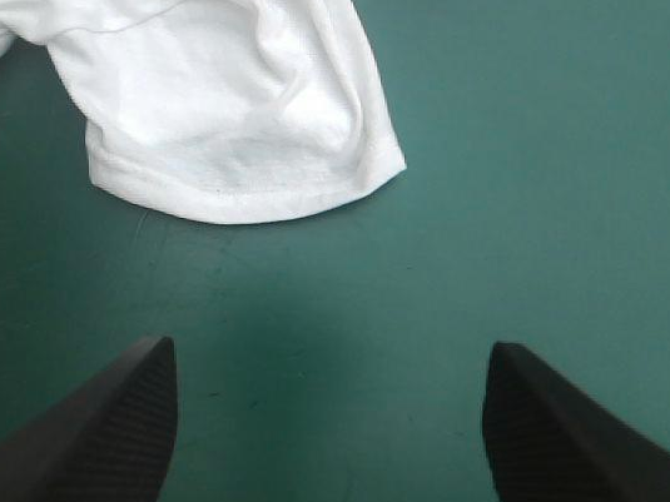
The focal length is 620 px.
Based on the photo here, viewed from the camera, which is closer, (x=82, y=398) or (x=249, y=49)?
(x=82, y=398)

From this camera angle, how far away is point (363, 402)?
0.30 metres

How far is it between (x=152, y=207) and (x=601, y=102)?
238mm

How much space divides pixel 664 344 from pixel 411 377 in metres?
0.13

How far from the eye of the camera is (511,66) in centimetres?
32.5

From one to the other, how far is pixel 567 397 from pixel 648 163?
10.62 inches

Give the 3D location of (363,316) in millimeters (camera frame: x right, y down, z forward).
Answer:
(14, 32, 305)

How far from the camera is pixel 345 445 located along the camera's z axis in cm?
29.8

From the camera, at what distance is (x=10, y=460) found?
0.08 metres

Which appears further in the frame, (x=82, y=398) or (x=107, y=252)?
(x=107, y=252)

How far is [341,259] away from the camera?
1.008 ft

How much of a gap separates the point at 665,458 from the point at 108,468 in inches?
2.96

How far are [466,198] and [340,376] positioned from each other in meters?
0.11

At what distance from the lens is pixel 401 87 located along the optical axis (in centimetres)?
31.9

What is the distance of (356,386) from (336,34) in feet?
0.58

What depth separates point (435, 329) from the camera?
30.8 centimetres

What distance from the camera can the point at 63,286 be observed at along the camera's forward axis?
0.961 ft

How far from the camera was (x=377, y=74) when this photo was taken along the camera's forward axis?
1.028ft

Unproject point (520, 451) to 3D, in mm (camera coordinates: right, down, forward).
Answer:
(31, 33, 106)

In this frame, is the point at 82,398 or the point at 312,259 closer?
the point at 82,398

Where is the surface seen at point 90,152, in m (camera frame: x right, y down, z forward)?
(-0.118, -0.048, 0.296)
